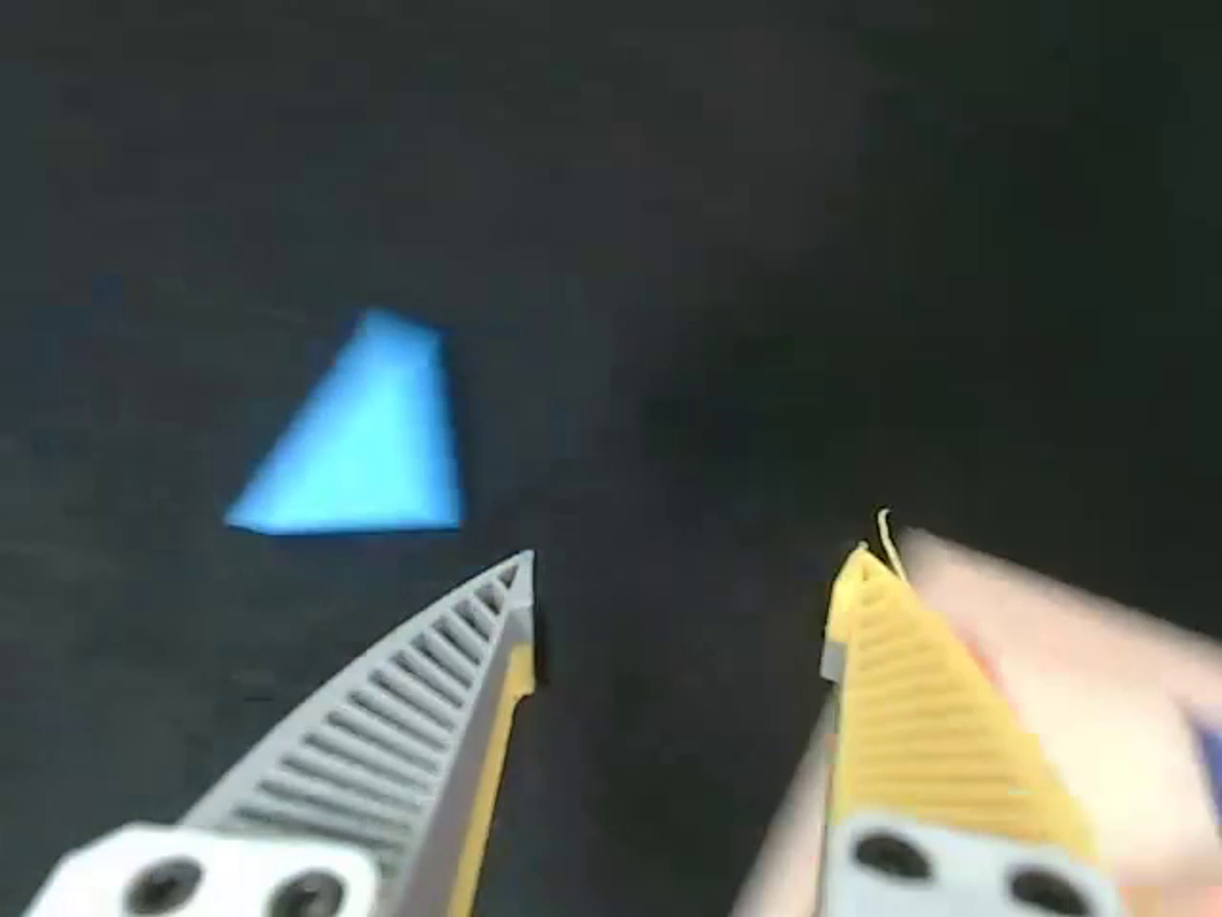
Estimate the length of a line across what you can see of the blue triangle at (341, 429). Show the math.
Real size ≈ 3.2 cm
Endpoints: (338, 351), (345, 531)
Apparent size = √((345 − 338)² + (531 − 351)²) = 180 px
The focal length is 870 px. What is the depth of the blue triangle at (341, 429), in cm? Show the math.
Depth = focal length × real size / apparent size = 870 × 3.2 / 180 = 15.5 cm
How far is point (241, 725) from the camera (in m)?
0.16
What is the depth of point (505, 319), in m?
0.15
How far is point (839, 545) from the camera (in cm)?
15.9
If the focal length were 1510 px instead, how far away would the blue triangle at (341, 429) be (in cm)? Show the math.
Depth = focal length × real size / apparent size = 1510 × 3.2 / 180 = 26.8 cm
